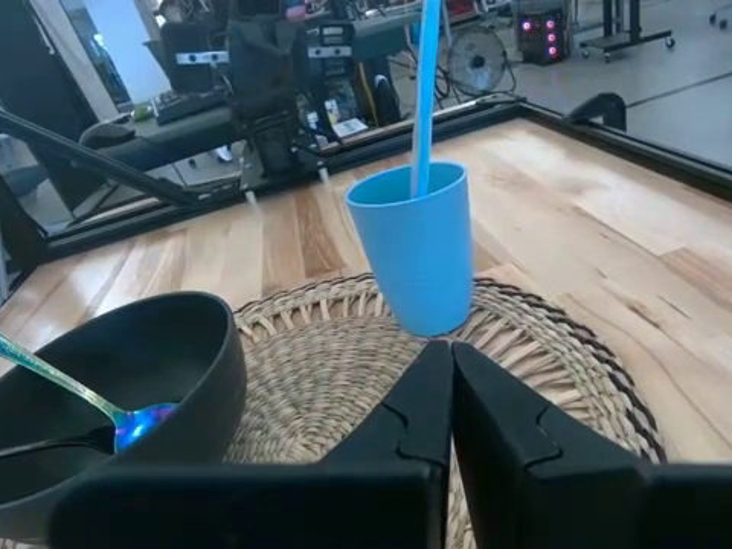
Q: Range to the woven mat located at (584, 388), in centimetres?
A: 26.5 centimetres
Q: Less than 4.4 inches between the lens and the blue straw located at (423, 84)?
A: No
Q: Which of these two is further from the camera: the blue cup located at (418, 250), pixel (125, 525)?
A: The blue cup located at (418, 250)
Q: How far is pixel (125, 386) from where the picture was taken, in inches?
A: 13.1 inches
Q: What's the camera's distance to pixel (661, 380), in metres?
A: 0.260 metres
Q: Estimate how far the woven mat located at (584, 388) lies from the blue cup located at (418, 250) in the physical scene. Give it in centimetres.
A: 12.3 centimetres
